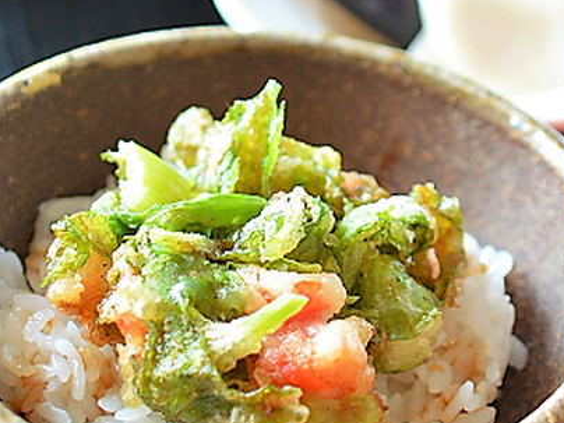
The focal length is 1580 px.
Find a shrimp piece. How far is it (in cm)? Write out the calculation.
Position in the image: (312, 337)
Opposite edges: (263, 268), (351, 392)
Apparent size = sqrt((351 - 263)^2 + (392 - 268)^2) = 152 px
Actual size ≈ 2.3 cm
Distance = focal length * actual size / apparent size = 1580 * 2.3 / 152 = 23.9 cm
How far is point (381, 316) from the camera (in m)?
0.254
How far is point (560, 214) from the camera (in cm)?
27.7
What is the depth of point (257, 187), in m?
0.265
